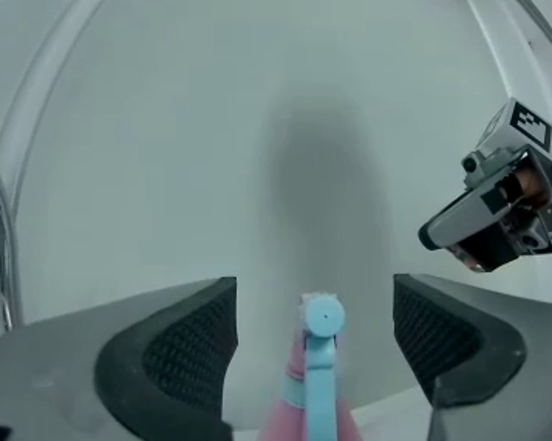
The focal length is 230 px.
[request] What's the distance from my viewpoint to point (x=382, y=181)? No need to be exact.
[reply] 448 mm
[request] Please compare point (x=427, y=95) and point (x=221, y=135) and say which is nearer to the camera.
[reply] point (x=221, y=135)
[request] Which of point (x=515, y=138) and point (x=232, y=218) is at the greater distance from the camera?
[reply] point (x=232, y=218)
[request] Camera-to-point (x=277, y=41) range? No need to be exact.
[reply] 406 mm
